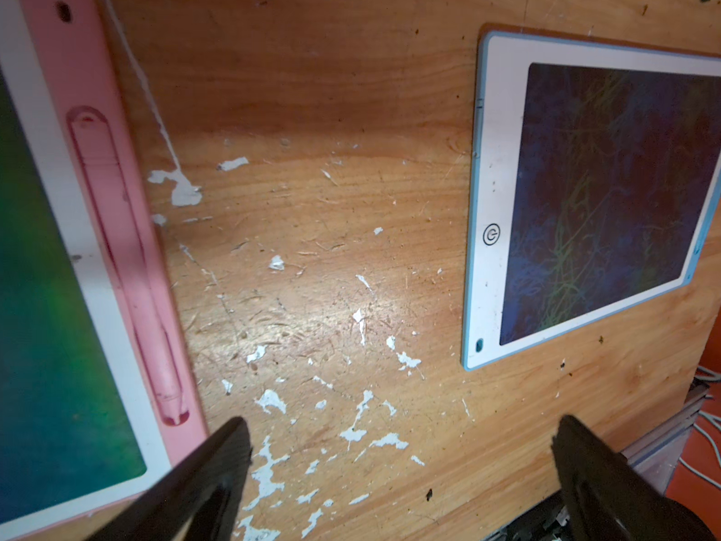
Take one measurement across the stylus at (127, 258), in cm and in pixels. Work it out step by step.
Physical span ~ 12.4 cm
Edge pixels: (83, 107), (177, 424)
Apparent span = sqrt((177 - 83)**2 + (424 - 107)**2) = 331 px
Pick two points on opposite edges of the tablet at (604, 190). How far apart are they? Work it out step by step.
Physical span ~ 18.8 cm
Edge pixels: (590, 322), (621, 46)
Apparent span = sqrt((621 - 590)**2 + (322 - 46)**2) = 278 px
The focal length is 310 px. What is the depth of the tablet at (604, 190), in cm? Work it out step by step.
Distance from the camera = focal length * physical span / apparent span = 310 * 18.8 / 278 = 21.0 cm
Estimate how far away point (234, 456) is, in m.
0.089
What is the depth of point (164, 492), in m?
0.067
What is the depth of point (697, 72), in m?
0.218
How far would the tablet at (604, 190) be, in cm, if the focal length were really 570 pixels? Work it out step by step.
Distance from the camera = focal length * physical span / apparent span = 570 * 18.8 / 278 = 38.5 cm
